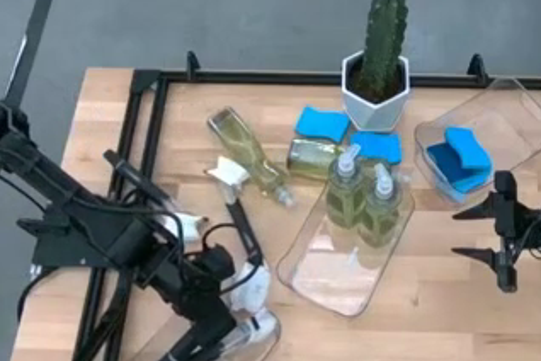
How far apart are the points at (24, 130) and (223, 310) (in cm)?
37.1
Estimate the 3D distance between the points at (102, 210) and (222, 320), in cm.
23.1
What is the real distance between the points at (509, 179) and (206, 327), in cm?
51.1
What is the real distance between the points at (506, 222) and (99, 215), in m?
0.553
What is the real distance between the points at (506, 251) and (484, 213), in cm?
7.4
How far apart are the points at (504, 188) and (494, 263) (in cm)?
11.7
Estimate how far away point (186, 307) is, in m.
0.710
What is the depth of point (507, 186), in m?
0.846
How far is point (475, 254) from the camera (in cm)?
84.4
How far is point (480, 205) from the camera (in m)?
0.869
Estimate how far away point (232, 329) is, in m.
0.800
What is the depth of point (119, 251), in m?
0.702
